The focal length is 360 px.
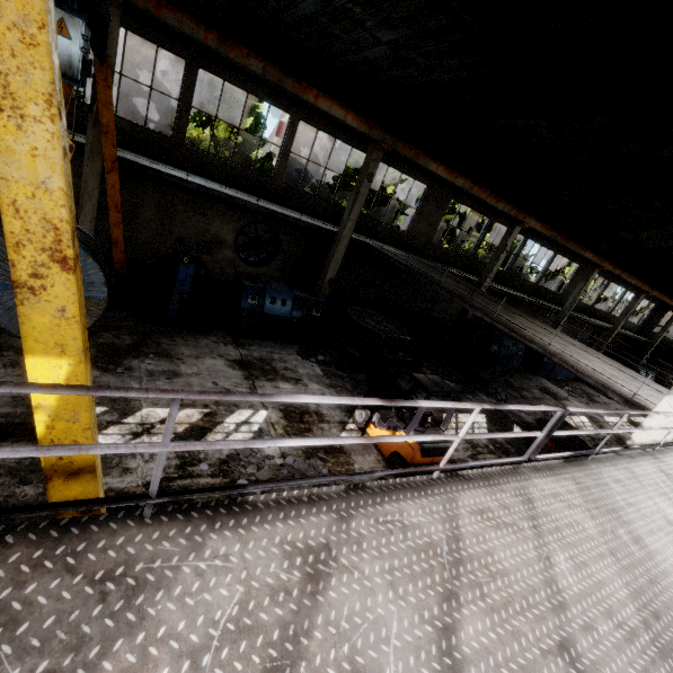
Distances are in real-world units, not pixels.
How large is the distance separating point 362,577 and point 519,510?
1.56m

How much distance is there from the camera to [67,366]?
8.20 feet

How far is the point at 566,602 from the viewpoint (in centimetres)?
203

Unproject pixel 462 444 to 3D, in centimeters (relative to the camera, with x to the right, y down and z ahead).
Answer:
(410, 355, 1169)

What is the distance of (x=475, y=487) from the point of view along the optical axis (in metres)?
2.69

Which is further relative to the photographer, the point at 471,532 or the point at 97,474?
the point at 97,474

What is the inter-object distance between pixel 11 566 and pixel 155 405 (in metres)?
7.43

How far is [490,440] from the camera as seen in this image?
502 inches

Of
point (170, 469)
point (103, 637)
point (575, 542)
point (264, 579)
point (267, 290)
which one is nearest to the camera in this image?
point (103, 637)

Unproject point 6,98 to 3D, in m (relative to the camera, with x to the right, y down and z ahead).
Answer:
(-1.80, -1.29, 1.98)

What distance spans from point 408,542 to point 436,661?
546 millimetres

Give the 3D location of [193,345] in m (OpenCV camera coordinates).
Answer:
(-4.34, 0.29, 10.88)

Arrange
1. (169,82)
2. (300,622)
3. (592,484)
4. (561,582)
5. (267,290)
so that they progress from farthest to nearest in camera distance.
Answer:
(169,82), (267,290), (592,484), (561,582), (300,622)

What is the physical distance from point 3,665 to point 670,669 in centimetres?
299

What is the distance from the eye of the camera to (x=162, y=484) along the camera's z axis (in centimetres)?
633

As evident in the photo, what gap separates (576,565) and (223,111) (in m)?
24.7

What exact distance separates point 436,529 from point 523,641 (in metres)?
0.62

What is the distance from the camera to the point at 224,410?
8.74 m

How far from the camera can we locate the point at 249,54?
1111cm

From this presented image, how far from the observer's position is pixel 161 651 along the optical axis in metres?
1.18

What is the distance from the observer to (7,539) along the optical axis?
4.25ft

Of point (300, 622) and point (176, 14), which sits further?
point (176, 14)

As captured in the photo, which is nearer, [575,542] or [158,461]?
[158,461]
